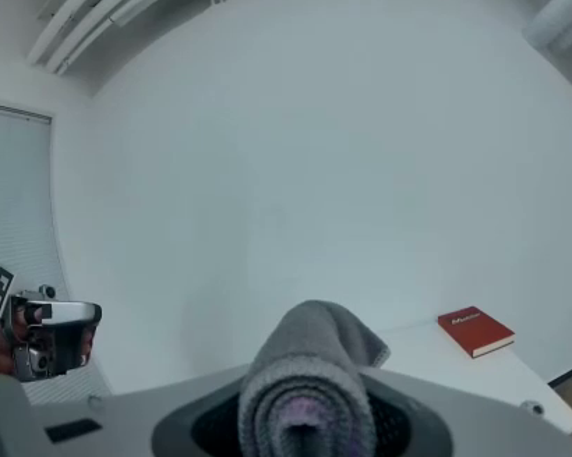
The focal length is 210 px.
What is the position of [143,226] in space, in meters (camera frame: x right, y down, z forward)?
(-0.763, -0.029, 1.033)

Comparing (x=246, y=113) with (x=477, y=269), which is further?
(x=246, y=113)

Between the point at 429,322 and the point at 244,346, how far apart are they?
82.4 cm

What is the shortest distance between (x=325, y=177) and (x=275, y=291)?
0.498 m

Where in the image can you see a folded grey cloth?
(306, 413)

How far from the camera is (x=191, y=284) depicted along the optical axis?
950 mm

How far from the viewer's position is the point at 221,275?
90.6 centimetres

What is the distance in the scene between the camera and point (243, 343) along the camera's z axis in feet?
2.916

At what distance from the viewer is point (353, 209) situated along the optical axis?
0.764 metres

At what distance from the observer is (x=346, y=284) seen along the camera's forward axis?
0.773 meters

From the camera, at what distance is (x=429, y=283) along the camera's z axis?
0.684 meters

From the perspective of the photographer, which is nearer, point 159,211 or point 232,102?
point 232,102

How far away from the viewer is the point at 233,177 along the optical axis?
0.887 meters

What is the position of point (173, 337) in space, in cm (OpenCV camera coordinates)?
(-63.3, 58.1, 100.2)

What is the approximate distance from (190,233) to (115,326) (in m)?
0.938

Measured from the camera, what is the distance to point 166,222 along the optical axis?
98.6cm

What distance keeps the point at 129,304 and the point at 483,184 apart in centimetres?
189.5

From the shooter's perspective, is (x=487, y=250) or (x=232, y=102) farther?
(x=232, y=102)
